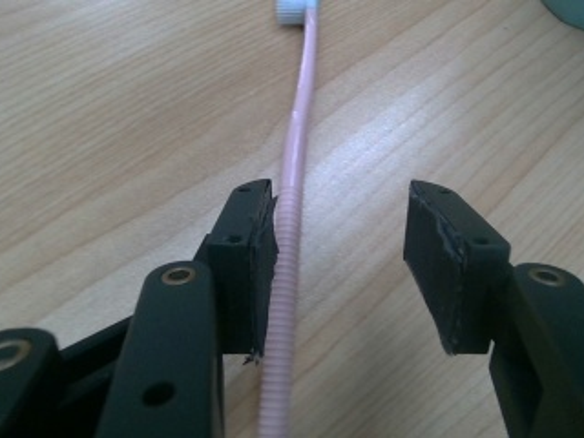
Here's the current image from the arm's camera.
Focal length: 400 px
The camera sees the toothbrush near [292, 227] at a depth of 13.3 centimetres.
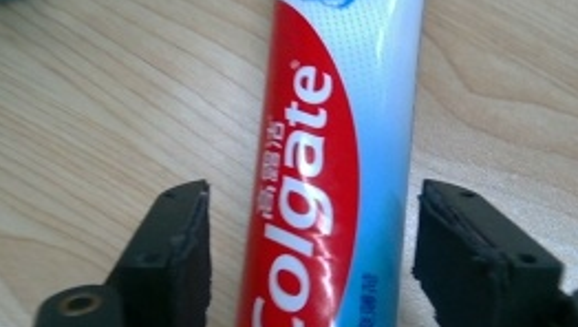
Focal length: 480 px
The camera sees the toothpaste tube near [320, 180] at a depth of 11.1 centimetres.
